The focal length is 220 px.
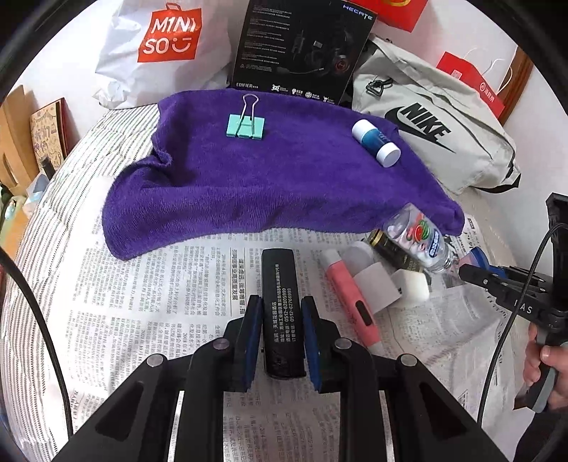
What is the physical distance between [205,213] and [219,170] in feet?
0.239

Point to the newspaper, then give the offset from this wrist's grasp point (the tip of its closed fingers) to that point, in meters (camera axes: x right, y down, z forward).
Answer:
(159, 295), offset (-0.079, -0.003, -0.006)

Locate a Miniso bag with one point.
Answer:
[159,46]

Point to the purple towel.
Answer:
[266, 185]

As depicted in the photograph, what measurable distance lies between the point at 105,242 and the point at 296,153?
0.210 metres

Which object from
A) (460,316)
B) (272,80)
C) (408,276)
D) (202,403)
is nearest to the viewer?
(202,403)

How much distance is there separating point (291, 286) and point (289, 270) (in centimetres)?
1.1

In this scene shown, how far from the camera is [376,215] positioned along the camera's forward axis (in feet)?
0.577

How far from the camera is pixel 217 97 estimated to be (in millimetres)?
229

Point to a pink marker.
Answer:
[349,299]

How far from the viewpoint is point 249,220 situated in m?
0.153

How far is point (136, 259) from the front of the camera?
13.2 cm

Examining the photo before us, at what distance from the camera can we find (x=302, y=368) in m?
0.096

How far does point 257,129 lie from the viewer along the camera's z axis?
0.224 m

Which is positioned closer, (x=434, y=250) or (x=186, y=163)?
(x=434, y=250)

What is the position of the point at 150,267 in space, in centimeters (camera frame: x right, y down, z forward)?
(-9.1, 1.4, 13.2)

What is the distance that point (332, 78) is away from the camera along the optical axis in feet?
0.992

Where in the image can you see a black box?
(298,49)

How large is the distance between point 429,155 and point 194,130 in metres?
0.386

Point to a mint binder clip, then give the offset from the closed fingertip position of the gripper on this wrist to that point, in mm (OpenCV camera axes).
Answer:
(245, 124), offset (-40, -175, 89)

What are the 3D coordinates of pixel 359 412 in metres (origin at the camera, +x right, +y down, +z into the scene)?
(0.021, 0.045, 0.044)

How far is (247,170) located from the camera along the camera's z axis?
19.8 centimetres

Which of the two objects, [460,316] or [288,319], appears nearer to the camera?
[288,319]
